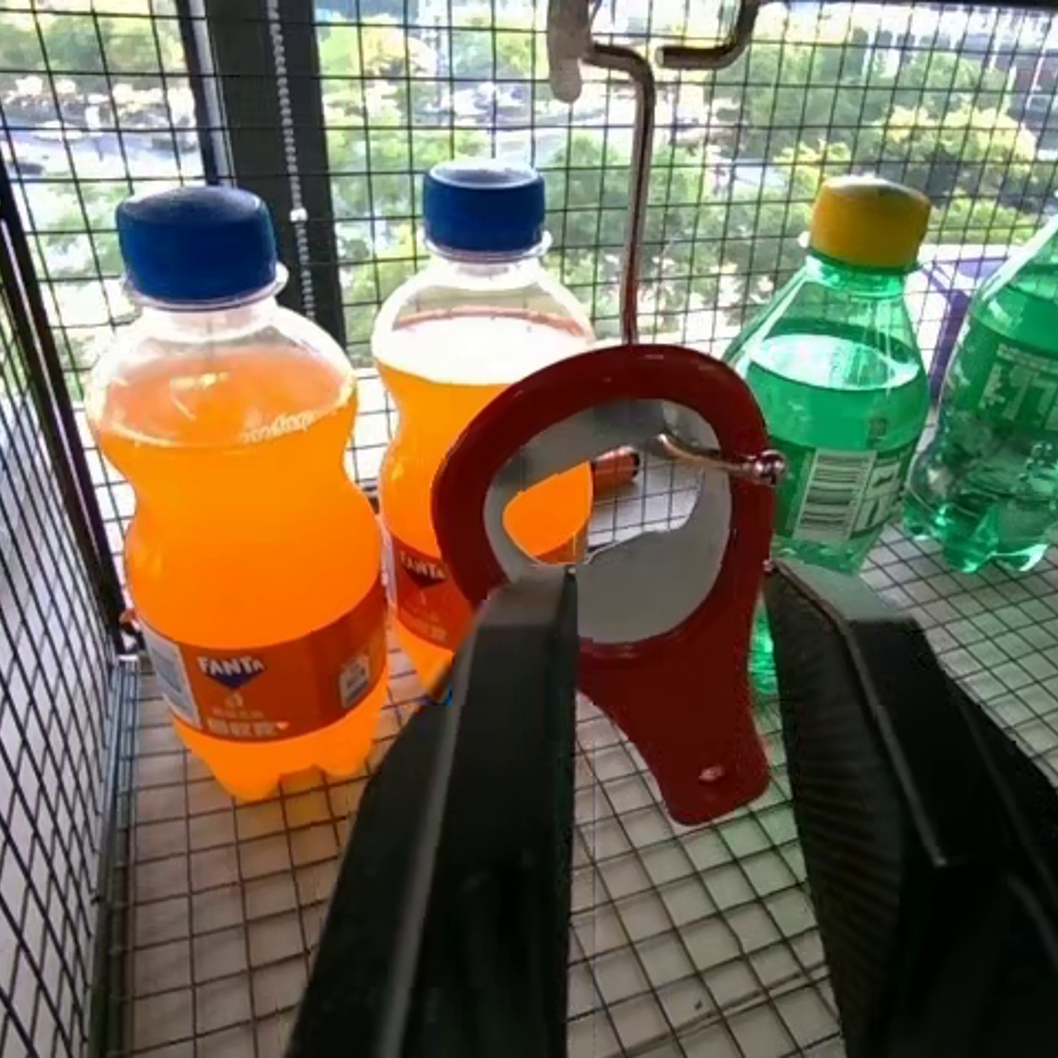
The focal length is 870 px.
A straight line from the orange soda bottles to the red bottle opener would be 4.5 in long.
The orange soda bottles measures 2.0 in across.
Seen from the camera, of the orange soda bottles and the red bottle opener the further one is the orange soda bottles.
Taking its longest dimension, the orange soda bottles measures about 6.0 in.
